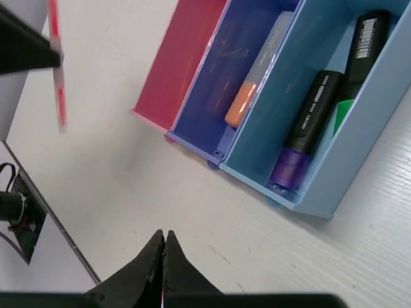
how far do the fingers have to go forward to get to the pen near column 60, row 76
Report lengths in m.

0.21 m.

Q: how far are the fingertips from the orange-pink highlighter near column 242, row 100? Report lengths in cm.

22 cm.

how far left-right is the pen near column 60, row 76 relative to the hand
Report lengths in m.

Left 0.11 m.

